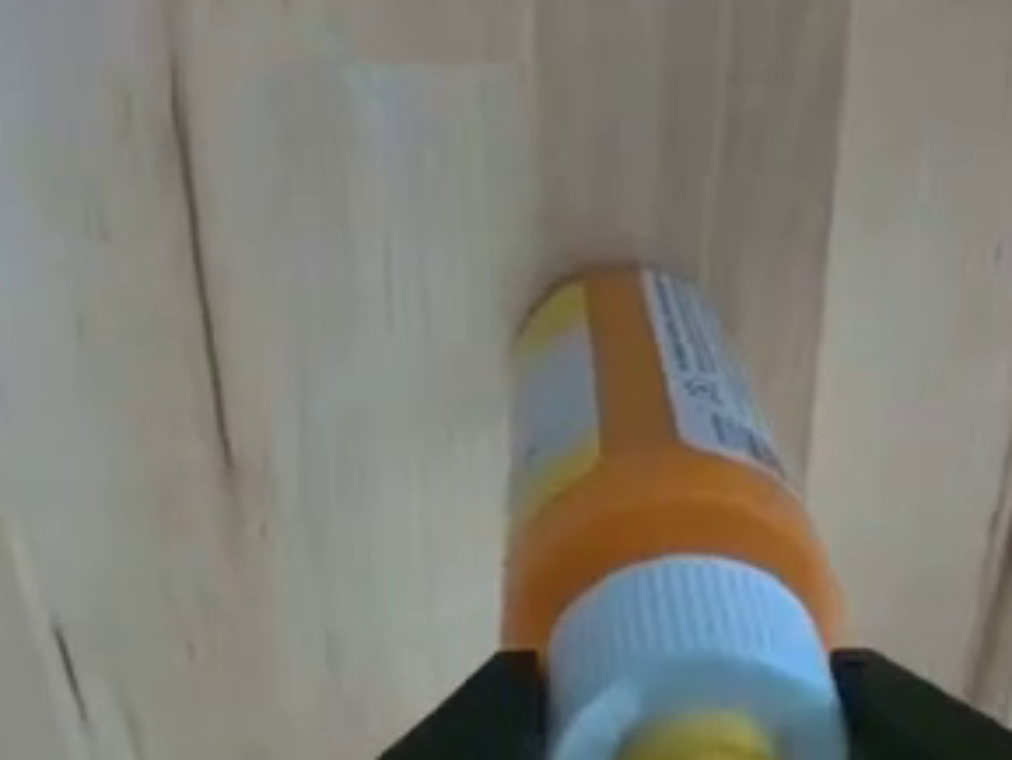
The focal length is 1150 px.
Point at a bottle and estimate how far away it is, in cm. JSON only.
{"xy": [670, 593], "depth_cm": 9.8}
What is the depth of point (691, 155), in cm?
16.4
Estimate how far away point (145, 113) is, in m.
0.157
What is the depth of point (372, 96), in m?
0.158
